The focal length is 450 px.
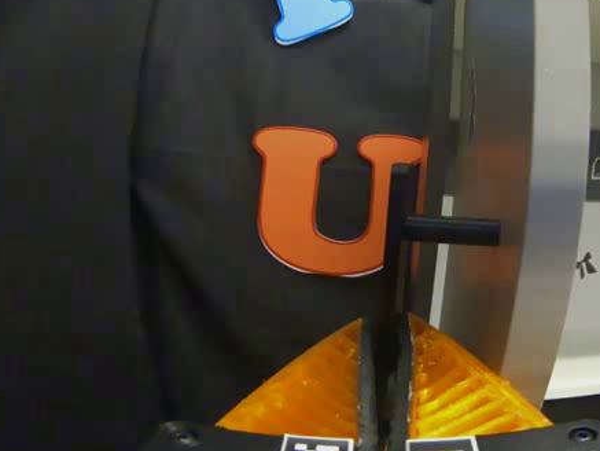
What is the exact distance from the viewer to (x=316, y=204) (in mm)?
773

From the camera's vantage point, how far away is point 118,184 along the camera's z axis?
0.755m

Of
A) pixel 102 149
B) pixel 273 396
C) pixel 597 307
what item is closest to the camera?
pixel 273 396

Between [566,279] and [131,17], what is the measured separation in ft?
2.618

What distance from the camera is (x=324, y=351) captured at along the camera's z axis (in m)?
0.128

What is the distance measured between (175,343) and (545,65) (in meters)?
0.939

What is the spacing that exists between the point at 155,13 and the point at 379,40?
429 mm

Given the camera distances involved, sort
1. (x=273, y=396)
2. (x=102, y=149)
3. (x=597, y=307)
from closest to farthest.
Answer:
(x=273, y=396) → (x=597, y=307) → (x=102, y=149)

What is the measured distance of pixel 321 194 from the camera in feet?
2.513

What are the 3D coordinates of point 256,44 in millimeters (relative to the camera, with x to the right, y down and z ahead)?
(-92, -362, 731)

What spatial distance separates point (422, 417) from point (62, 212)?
689 millimetres

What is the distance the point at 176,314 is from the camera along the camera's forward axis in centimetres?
87.8

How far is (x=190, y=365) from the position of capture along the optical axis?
0.913 metres

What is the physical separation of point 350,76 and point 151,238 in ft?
1.662

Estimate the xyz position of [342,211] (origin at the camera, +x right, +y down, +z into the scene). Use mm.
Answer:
(74, -28, 765)

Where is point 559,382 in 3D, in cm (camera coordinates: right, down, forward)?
(24.3, 19.8, 36.6)

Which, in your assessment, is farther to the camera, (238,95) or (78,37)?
(238,95)

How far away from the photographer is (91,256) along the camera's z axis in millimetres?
718

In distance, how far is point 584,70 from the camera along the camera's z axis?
92 mm

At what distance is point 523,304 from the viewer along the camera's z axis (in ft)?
0.362

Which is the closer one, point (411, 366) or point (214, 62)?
point (411, 366)

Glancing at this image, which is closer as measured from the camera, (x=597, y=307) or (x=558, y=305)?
(x=558, y=305)

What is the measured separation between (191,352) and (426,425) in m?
0.895
